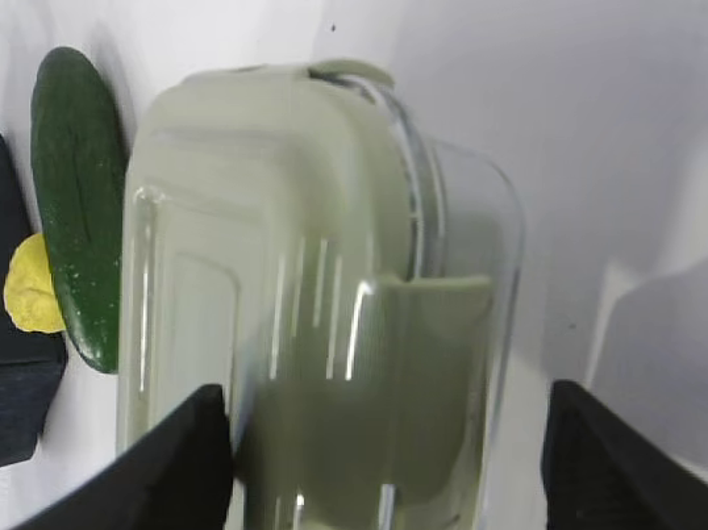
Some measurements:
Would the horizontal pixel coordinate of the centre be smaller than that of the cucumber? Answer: no
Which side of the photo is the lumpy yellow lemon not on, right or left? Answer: right
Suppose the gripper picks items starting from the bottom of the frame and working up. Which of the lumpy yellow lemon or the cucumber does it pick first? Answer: the lumpy yellow lemon
